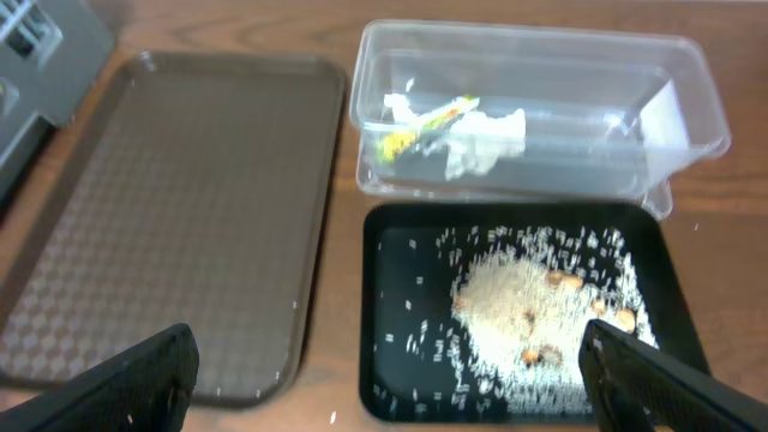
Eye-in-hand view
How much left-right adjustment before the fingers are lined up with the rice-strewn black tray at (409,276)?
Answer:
Estimate: 2.6 cm right.
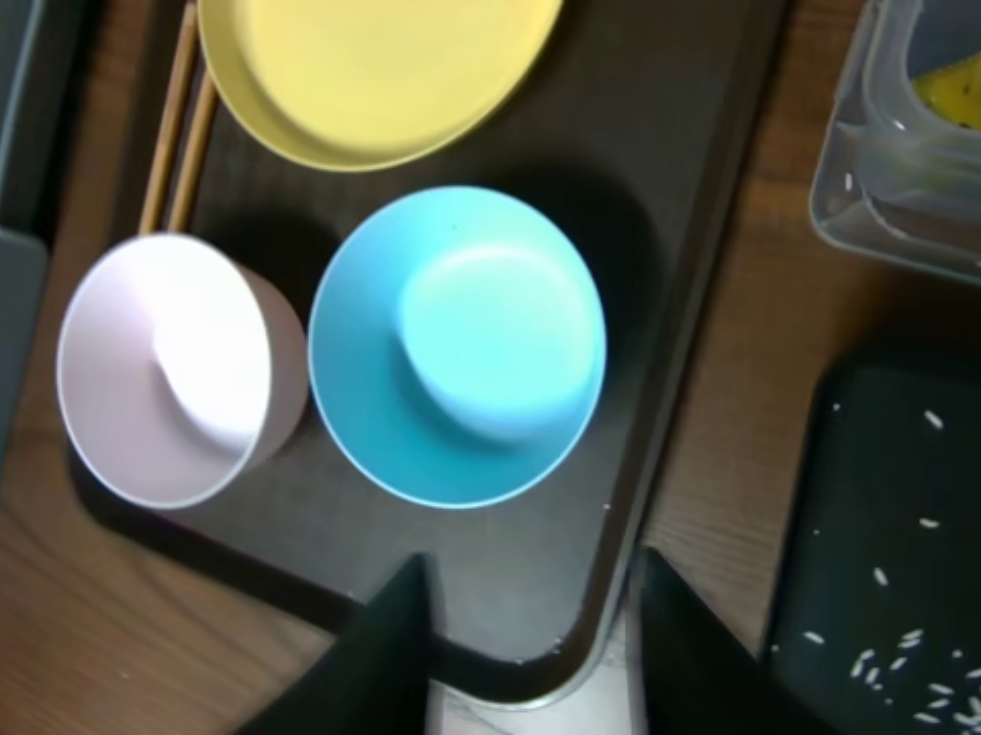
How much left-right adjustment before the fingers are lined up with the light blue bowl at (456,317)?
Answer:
Estimate: 3.0 cm left.
